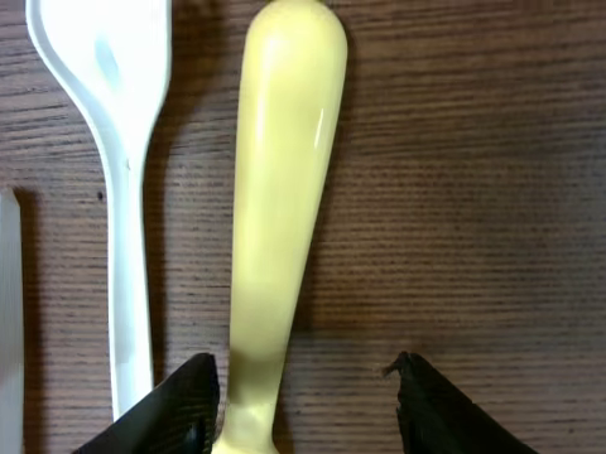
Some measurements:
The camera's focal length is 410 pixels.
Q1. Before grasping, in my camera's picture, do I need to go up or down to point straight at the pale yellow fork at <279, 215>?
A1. Up

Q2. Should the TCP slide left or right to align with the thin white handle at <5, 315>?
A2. Left

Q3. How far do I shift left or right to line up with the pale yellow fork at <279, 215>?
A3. Left 6 millimeters

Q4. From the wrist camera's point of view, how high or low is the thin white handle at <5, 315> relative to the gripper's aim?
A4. Up 3 millimeters

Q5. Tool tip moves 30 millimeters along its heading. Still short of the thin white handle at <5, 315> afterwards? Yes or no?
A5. No

